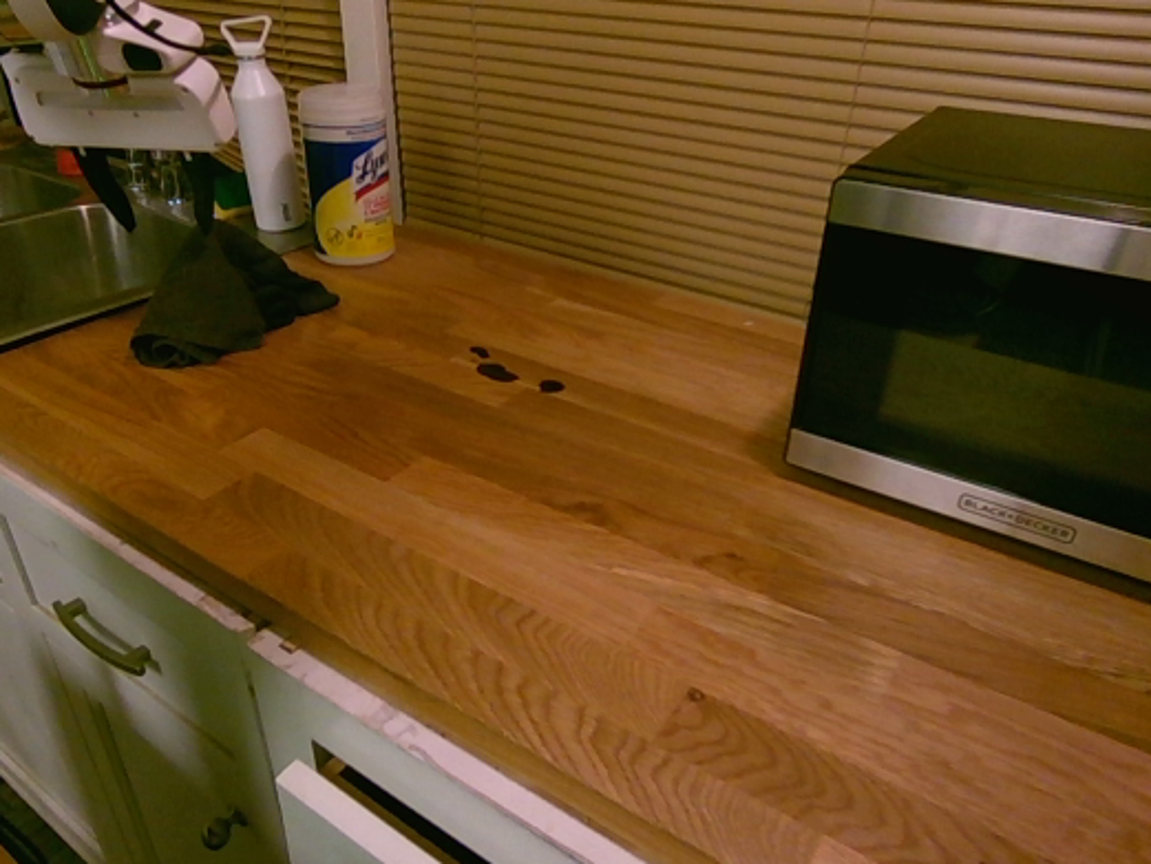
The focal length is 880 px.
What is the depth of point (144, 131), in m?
0.805
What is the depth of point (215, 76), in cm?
78.6
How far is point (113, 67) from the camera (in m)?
0.744
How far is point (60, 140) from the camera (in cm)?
82.8
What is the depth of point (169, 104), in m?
0.785
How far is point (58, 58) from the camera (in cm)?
74.3
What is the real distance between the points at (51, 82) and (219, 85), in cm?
14.9
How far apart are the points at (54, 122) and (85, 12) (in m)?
0.206
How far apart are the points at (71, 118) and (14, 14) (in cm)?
19.0
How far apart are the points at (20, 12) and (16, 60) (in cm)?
19.8
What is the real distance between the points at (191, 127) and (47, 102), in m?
0.139
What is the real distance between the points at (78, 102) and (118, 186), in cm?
9.5
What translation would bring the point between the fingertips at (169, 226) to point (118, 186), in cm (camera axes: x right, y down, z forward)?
-4.1, -3.4, -2.4
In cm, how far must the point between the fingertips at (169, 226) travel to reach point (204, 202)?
6.4
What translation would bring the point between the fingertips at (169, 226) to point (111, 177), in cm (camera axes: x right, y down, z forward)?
-4.3, -4.0, -3.5
